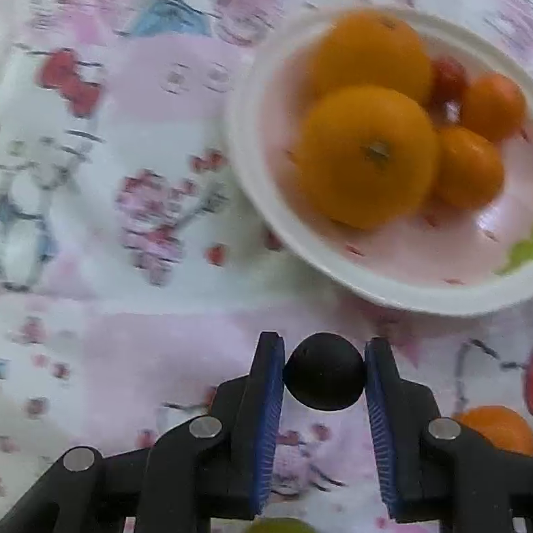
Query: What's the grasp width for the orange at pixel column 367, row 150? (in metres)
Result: Around 0.059 m
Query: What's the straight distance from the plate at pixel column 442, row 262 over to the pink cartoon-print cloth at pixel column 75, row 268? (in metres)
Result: Around 0.168 m
